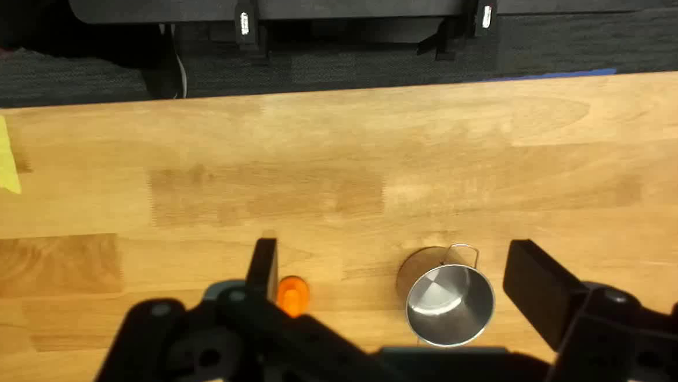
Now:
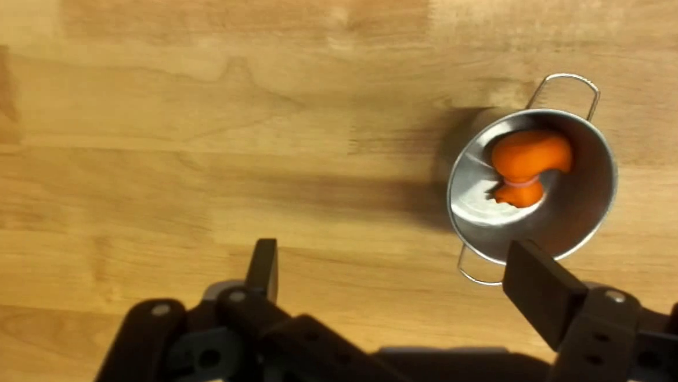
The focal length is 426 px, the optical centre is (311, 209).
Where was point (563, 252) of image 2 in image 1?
[471, 336]
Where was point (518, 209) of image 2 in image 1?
[447, 304]
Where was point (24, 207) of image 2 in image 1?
hidden
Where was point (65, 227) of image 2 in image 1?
hidden
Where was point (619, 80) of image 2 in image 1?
[493, 227]
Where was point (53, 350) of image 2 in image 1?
out of view
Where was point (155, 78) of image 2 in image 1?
[216, 245]
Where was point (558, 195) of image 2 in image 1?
[469, 297]
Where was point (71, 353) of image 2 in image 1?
out of view
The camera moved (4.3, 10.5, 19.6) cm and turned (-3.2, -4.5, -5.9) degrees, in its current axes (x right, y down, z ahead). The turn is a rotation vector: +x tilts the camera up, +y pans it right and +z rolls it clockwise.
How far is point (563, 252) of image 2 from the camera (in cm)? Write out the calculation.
Same point in image 1: (471, 336)
Lens distortion: small
With the camera's turn undone = (471, 336) rotated by (3.2, 4.5, 5.9) degrees = (494, 332)
Shift in y = 332 - 252 = 80 px
Pixels from centre = 332 - 209 = 123 px
Depth = (focal length · move down - pixels from centre · move ahead) / shift = (426 · 10.5 - 123 · 19.6) / 80 = (4473 - 2410.8) / 80 = 2062.2 / 80 = 25.8 cm
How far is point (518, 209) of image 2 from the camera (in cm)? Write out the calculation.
Same point in image 1: (447, 304)
Lens distortion: small
With the camera's turn undone = (447, 304) rotated by (3.2, 4.5, 5.9) degrees = (473, 297)
Shift in y = 297 - 209 = 88 px
Pixels from centre = 297 - 209 = 88 px
Depth = (focal length · move down - pixels from centre · move ahead) / shift = (426 · 10.5 - 88 · 19.6) / 88 = (4473 - 1724.8) / 88 = 2748.2 / 88 = 31.2 cm
